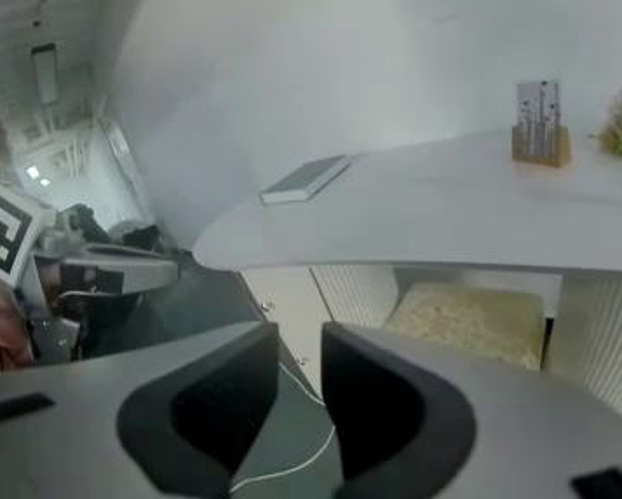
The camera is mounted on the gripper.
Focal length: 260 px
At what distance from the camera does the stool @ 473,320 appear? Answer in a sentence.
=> From where the picture was taken, the stool @ 473,320 is about 0.57 m away.
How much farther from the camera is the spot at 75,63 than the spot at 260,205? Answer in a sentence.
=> Measured from the camera, the spot at 75,63 sits behind the spot at 260,205 by 1.06 m.
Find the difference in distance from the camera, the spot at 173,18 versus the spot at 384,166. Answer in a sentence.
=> The extra depth of the spot at 173,18 over the spot at 384,166 is 0.29 m.
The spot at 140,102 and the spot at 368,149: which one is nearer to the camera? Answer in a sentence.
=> Between the spot at 368,149 and the spot at 140,102, the nearer to the camera turns out to be the spot at 368,149.
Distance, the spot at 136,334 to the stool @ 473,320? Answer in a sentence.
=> The actual distance between the spot at 136,334 and the stool @ 473,320 is close to 2.18 m.
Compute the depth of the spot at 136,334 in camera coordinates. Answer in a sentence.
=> Measured from the camera, the spot at 136,334 is 1.83 m away.
